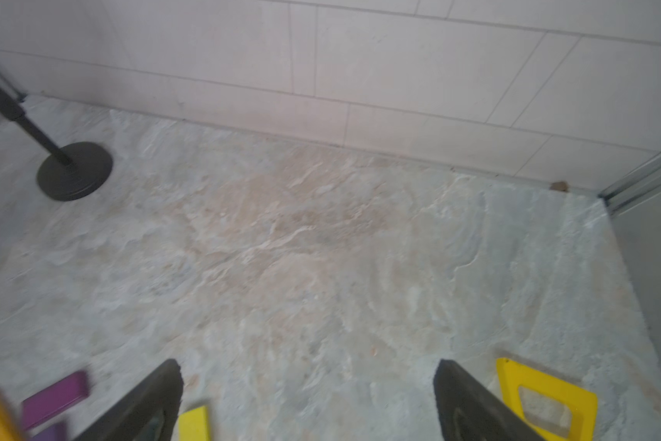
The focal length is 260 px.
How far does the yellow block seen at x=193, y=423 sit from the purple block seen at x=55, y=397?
approx 16.4 cm
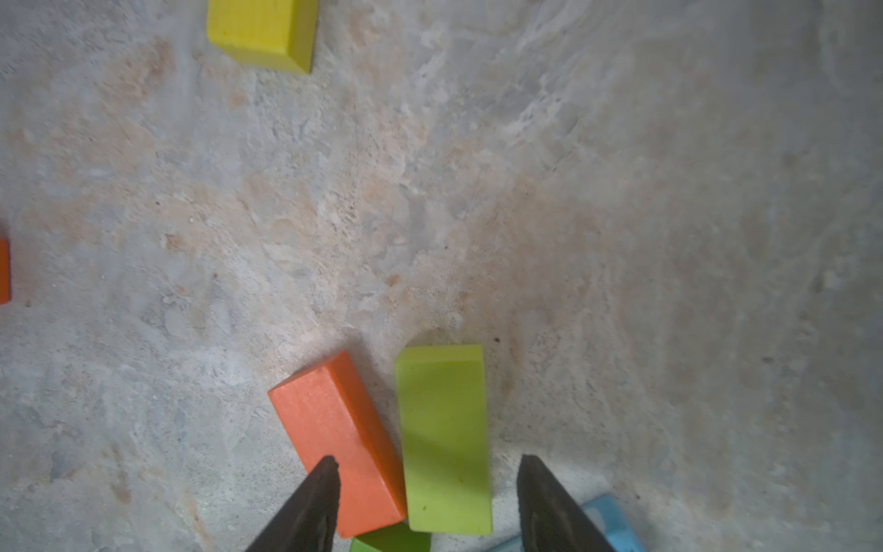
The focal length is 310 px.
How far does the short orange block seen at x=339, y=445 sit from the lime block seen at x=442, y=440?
approx 3.8 cm
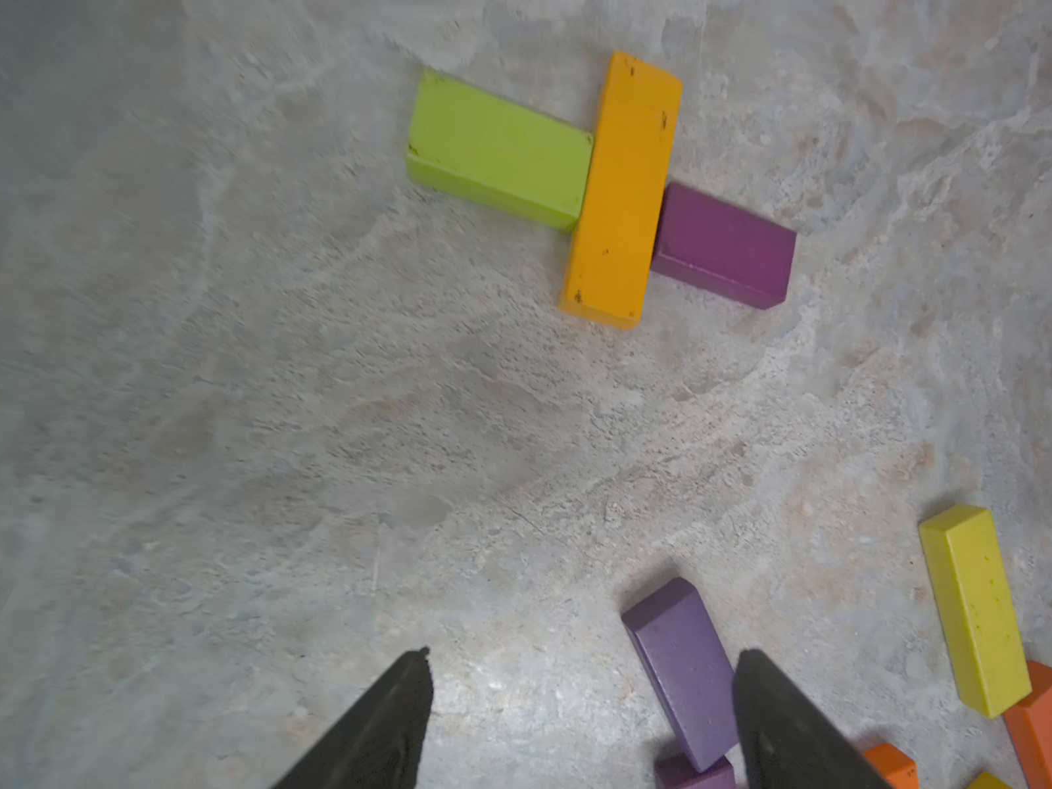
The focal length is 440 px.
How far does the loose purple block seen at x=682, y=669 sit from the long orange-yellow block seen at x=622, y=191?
approx 16.5 cm
